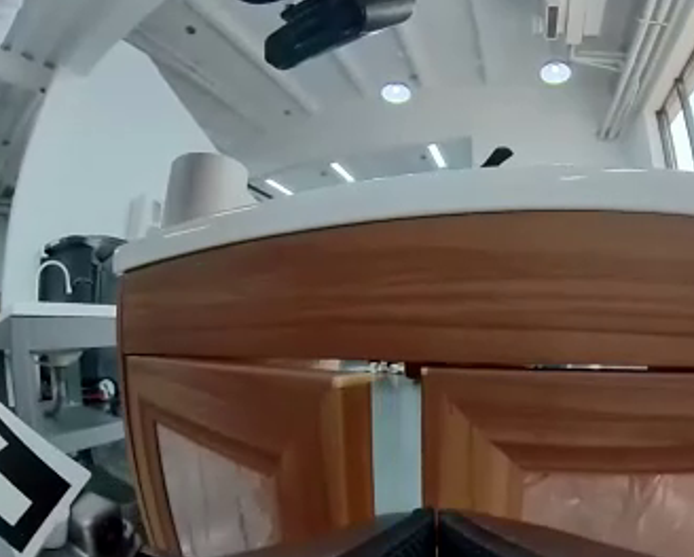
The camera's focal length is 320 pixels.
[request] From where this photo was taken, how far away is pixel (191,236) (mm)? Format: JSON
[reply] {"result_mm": 265}
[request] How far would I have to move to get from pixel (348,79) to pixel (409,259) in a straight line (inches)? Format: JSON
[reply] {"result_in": 350.3}
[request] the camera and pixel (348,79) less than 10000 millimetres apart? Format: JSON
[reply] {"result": true}
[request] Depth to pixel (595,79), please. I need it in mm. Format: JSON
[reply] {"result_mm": 5250}
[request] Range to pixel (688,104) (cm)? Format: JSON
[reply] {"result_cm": 304.0}
